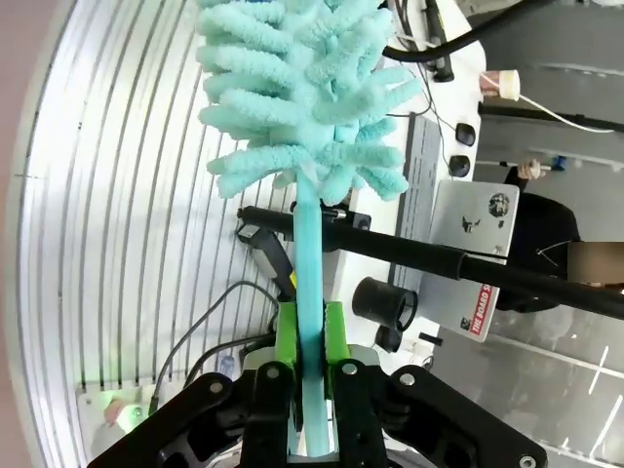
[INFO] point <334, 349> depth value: 4.6 inches
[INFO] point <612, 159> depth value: 61.2 inches
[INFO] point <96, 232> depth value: 15.4 inches
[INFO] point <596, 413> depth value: 59.1 inches
